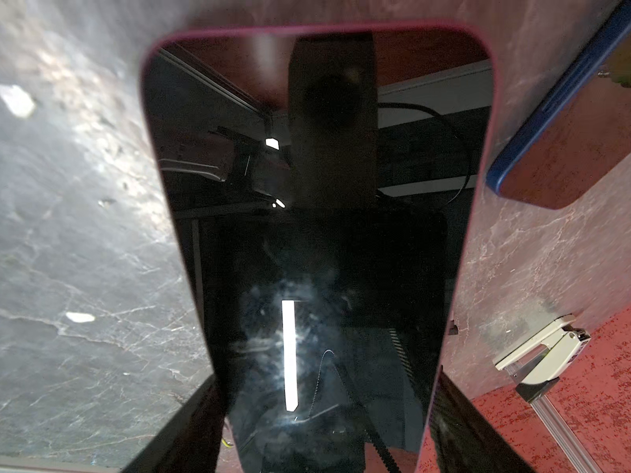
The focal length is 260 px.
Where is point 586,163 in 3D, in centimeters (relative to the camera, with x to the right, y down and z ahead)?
(12.7, -3.2, 11.8)

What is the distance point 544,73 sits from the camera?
0.295 ft

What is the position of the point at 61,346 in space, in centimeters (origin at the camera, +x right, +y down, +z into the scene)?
(-10.7, 4.3, 11.7)

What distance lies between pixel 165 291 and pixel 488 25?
0.141 m

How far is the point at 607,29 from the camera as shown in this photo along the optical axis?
8.2 centimetres

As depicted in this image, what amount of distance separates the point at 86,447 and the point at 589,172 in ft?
1.129

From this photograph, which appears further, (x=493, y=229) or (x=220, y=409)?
(x=493, y=229)

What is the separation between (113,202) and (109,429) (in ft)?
0.595

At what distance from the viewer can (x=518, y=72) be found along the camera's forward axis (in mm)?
88

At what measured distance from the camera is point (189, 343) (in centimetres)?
14.1

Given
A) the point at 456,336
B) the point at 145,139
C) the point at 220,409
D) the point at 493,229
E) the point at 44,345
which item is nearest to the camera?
the point at 145,139

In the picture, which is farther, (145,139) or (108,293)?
(108,293)

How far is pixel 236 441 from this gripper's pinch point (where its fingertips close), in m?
0.039

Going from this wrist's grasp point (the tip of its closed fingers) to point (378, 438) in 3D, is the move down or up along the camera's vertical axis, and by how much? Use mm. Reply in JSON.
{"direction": "down", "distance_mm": 19}

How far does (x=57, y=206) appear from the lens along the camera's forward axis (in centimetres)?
7.8

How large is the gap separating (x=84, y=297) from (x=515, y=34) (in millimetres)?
169

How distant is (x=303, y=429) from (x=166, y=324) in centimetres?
7.6

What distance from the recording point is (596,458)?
578 millimetres

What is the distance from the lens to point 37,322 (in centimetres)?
10.4

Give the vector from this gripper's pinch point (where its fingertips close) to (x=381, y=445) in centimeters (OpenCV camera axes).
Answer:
(2.1, 2.3, 0.2)

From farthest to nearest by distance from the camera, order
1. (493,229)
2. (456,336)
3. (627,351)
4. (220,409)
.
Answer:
(627,351)
(456,336)
(493,229)
(220,409)

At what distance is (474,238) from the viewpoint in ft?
0.498

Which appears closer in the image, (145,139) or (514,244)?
(145,139)

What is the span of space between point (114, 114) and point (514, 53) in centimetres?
11.7

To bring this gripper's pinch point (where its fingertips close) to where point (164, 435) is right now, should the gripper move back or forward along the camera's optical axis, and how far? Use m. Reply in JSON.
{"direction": "back", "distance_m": 0.026}

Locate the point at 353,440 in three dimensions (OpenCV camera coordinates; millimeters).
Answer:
(14, 70, 97)

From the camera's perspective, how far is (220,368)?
0.277 ft
